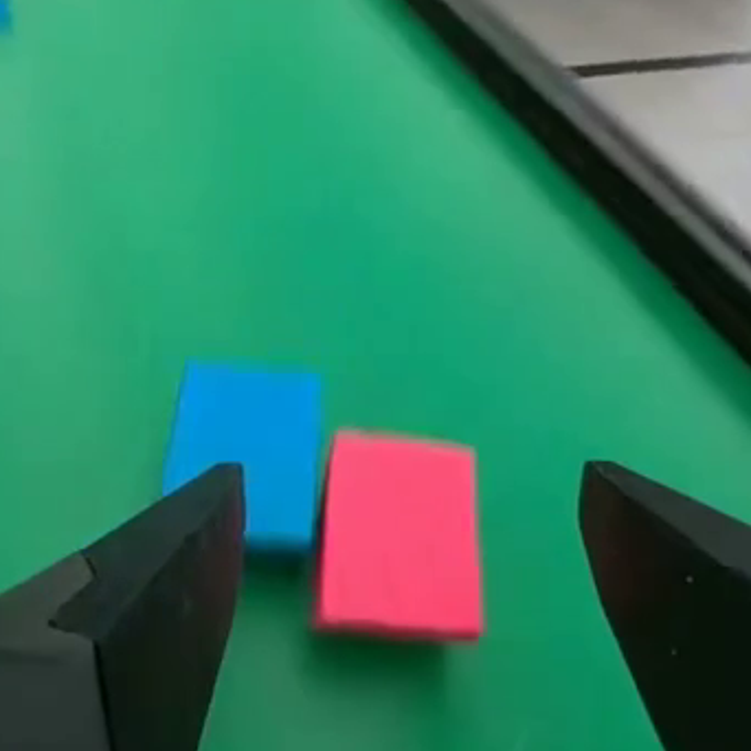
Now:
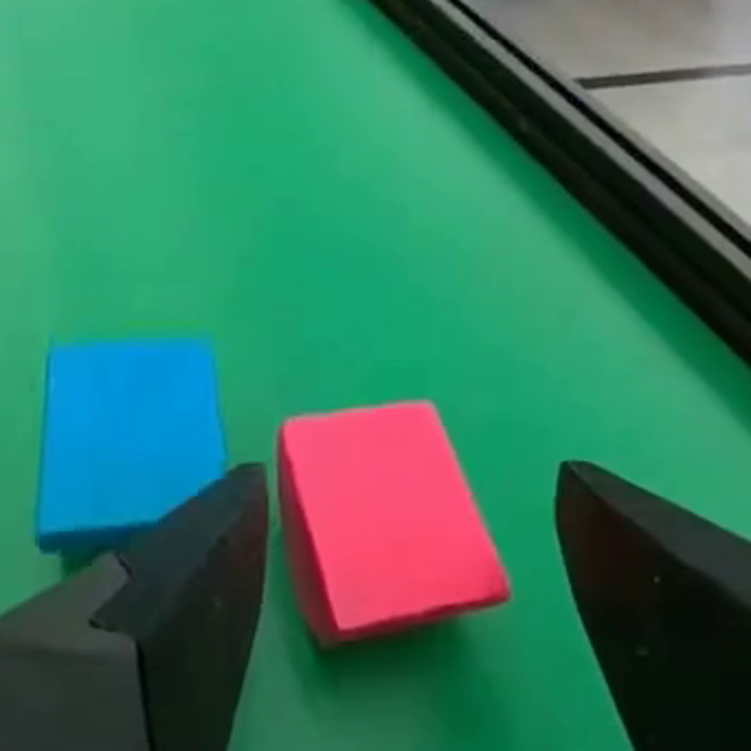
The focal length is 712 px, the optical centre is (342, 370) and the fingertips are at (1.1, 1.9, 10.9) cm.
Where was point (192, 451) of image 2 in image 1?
[294, 470]
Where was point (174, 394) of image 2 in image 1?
[280, 418]
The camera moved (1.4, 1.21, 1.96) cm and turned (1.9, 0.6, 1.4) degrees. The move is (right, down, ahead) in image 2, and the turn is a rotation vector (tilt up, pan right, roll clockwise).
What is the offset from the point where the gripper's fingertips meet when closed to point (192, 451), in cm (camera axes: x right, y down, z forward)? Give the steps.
Same point in image 1: (294, 470)
Lens distortion: small
Without the rotation = (294, 470) rotated by (-1.9, -0.6, -1.4) degrees = (289, 496)
Disparity in x = 289 - 192 = 97 px
Pixels from centre = 289 - 342 = -53 px
Depth = (focal length * move right - pixels from centre * move ahead) / disparity = (712 * 1.4 - (-53) * 1.96) / 97 = (996.8 - (-103.88)) / 97 = 1100.68 / 97 = 11.3 cm
Right of the camera = (x - centre x) * depth / focal length = (192 - 342) * 11.3 / 712 = -2.4 cm
Down from the camera = (y - centre y) * depth / focal length = (451 - 370) * 11.3 / 712 = 1.3 cm
Offset = (right, down, depth) - fingertips = (-2.4, 1.3, 11.3) - (1.1, 1.9, 10.9) = (-3.5, -0.6, 0.4) cm
Between the fingers? maybe
